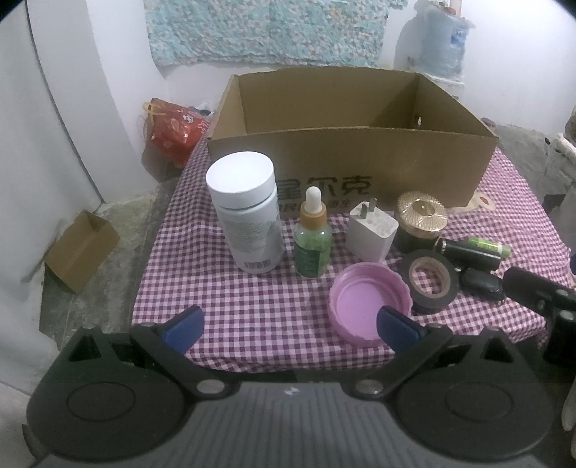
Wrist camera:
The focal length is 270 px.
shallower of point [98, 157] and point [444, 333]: Point [444, 333].
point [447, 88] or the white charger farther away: Point [447, 88].
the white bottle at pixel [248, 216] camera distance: 212 mm.
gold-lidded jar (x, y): [419, 225]
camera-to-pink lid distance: 249 mm.
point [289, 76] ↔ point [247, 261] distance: 296 mm.
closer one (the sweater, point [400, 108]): No sweater in this image.
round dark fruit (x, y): Not in frame.
